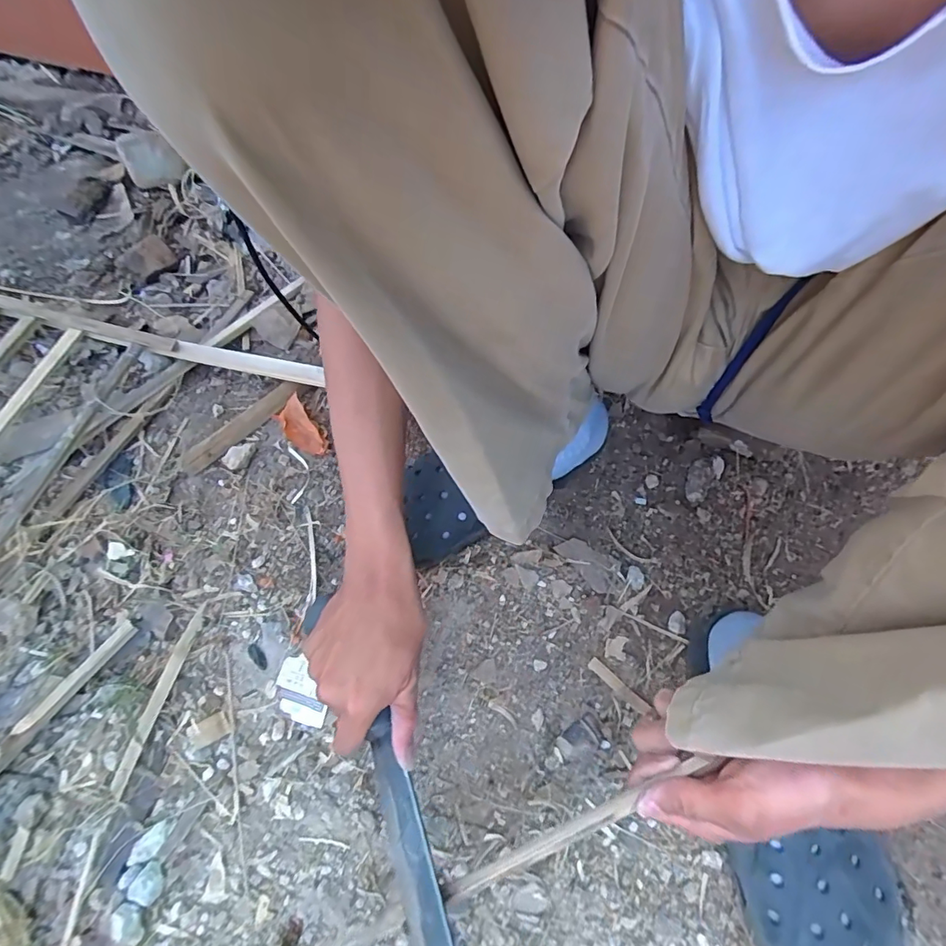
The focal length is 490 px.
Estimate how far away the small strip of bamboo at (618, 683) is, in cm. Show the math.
Edge pixels: (589, 661), (646, 713)
Actual size: about 7.6 cm
Size in pixels = sqrt((646 - 589)^2 + (713 - 661)^2) = 77 px
Distance from the camera = focal length * actual size / size in pixels = 490 * 7.6 / 77 = 48.4 cm
